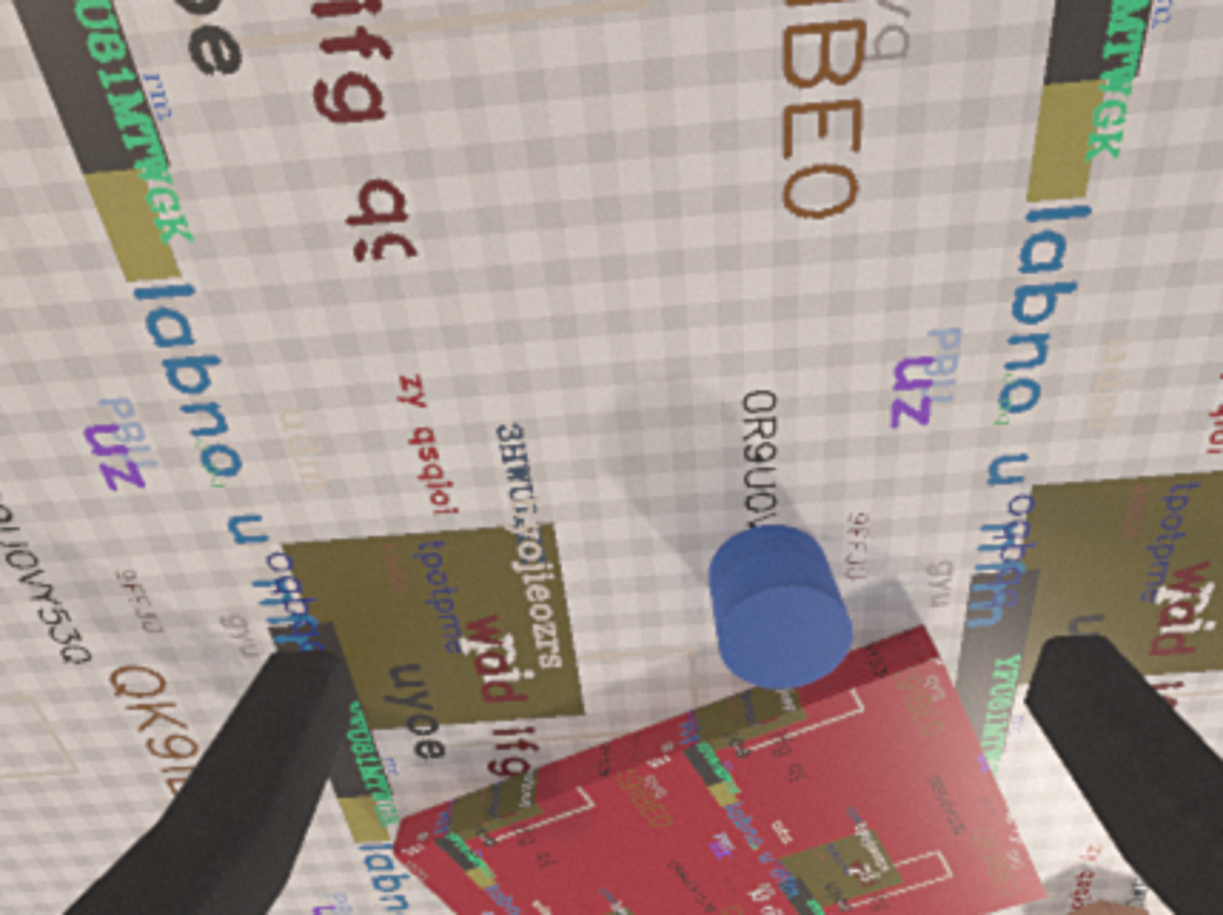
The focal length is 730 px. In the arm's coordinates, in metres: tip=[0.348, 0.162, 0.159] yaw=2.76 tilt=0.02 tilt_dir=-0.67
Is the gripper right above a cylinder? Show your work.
Cylinder: pixel (776, 608)
Spot straight below the gripper: (662, 365)
Gap right in the picture ≈ 0.029 m
Gap up in the picture ≈ -0.056 m
Picture right, in the arm's axes = (cos(yaw), sin(yaw)) = (cos(2.76), sin(2.76)) = (-0.928, 0.372)
Picture up, in the arm's axes = (-sin(yaw), cos(yaw)) = (-0.372, -0.928)
Move = gap right × picture right + gap up × picture up = 0.029 × (-0.928, 0.372) + (-0.056) × (-0.372, -0.928) = (-0.006, 0.063) m
New position = tip + move = (0.348, 0.162) + (-0.006, 0.063) = (0.342, 0.225) m
Length of the move = √((-0.006)² + 0.063²) = 0.063 m
Lined up (within 0.02 m)? 0.063 ≥ 0.02, so no
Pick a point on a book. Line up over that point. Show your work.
Book: pixel (742, 828)
Spot straight below the gripper: (662, 365)
Gap right in the picture ≈ 0.030 m
Gap up in the picture ≈ -0.164 m
Picture right, in the arm's axes = (cos(yaw), sin(yaw)) = (cos(2.76), sin(2.76)) = (-0.928, 0.372)
Picture up, in the arm's axes = (-sin(yaw), cos(yaw)) = (-0.372, -0.928)
Move = gap right × picture right + gap up × picture up = 0.030 × (-0.928, 0.372) + (-0.164) × (-0.372, -0.928) = (0.033, 0.163) m
New position = tip + move = (0.348, 0.162) + (0.033, 0.163) = (0.381, 0.325) m
Length of the move = √(0.033² + 0.163²) = 0.166 m
Lined up already (within 0.02 m)? 0.166 ≥ 0.02, so no
